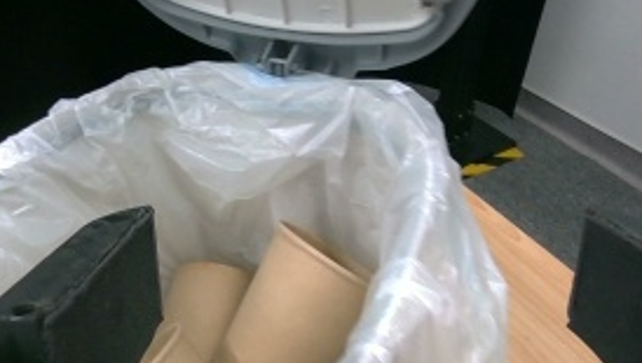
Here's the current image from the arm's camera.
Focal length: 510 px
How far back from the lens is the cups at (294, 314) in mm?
It's 248 millimetres away.
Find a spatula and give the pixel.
I can't spot any spatula.
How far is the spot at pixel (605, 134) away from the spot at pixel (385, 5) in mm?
Around 1570 millimetres.
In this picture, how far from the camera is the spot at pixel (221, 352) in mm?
Approximately 269 millimetres.
